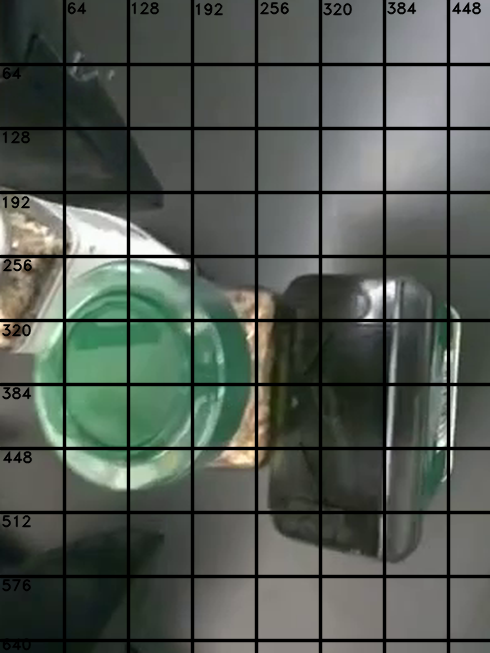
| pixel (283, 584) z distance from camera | 20cm |
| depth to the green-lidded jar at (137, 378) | 10cm |
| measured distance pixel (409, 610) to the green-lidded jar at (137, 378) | 14cm |
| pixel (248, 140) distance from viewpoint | 22cm |
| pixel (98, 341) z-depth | 10cm |
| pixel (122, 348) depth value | 10cm |
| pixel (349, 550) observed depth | 11cm |
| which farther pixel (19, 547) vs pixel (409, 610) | pixel (19, 547) |
